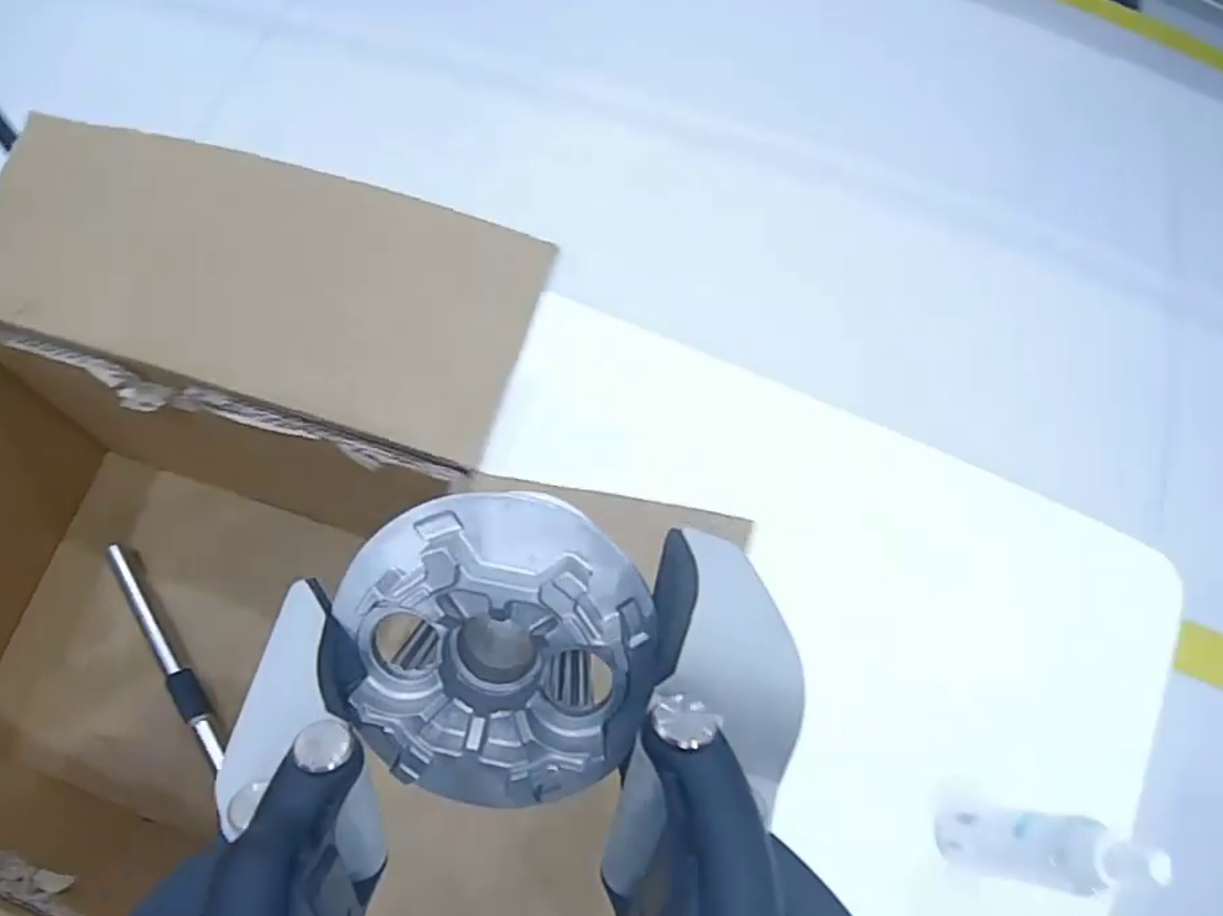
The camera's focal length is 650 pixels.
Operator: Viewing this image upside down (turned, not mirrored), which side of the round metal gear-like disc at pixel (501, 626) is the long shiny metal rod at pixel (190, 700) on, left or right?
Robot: right
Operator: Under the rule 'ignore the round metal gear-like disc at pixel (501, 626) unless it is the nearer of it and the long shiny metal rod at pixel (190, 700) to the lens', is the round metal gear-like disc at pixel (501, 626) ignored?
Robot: no
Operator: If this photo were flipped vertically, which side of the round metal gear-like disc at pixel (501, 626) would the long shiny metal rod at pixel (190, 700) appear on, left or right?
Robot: left
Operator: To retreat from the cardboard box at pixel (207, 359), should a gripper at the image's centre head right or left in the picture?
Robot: right
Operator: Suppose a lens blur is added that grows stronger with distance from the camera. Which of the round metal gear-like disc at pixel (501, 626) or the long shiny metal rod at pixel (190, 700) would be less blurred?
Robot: the round metal gear-like disc
